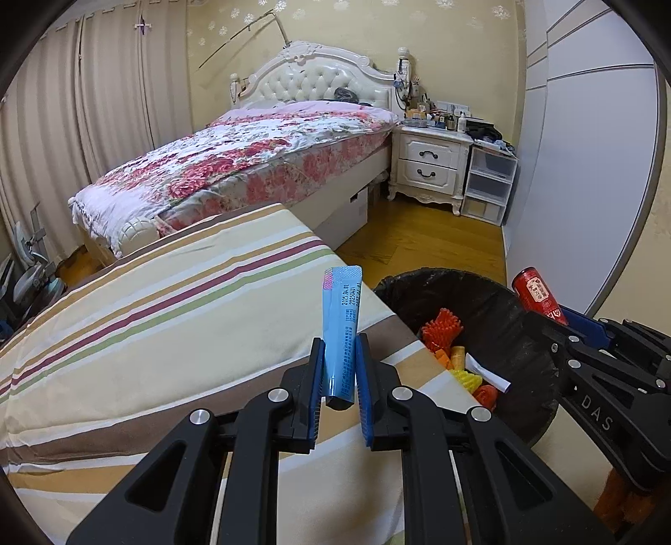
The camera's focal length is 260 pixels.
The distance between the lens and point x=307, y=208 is 96.2 centimeters.
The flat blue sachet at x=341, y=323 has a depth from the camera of 12.7 centimeters.
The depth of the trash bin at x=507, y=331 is 30.6 centimeters.
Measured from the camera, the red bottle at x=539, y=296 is 13.1 centimeters away.
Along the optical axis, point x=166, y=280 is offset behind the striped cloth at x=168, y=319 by 4.2 centimeters.
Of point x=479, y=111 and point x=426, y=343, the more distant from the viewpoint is point x=479, y=111.
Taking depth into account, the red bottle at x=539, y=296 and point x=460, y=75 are 208.5 centimeters apart.
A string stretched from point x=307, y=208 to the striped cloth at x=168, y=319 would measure 82.2 centimeters.
